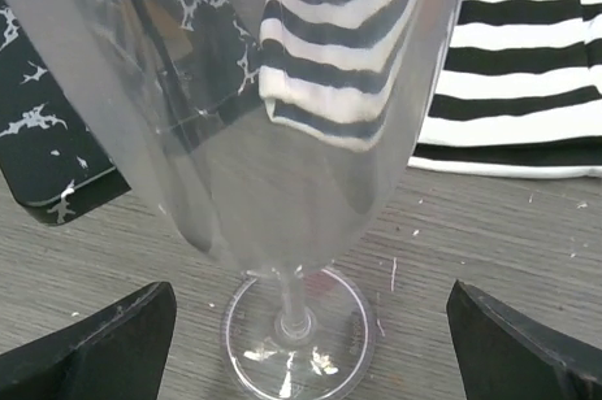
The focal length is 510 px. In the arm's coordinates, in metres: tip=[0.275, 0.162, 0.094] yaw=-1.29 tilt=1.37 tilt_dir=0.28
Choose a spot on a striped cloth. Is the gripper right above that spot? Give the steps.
Striped cloth: at (541, 66)
Going straight down, the gripper lands at: (314, 365)
Gap right in the image ≈ 0.125 m
Gap up in the image ≈ 0.158 m
Image right, in the arm's axes = (cos(yaw), sin(yaw)) = (cos(-1.29), sin(-1.29)) = (0.277, -0.961)
Image up, in the arm's axes = (-sin(yaw), cos(yaw)) = (0.961, 0.277)
Move = gap right × image right + gap up × image up = 0.125 × (0.277, -0.961) + 0.158 × (0.961, 0.277) = (0.186, -0.076) m
New position = tip + move = (0.275, 0.162) + (0.186, -0.076) = (0.461, 0.086) m
Length of the move = √(0.186² + (-0.076)²) = 0.201 m
Lined up (within 0.02 m)? 0.201 ≥ 0.02, so no
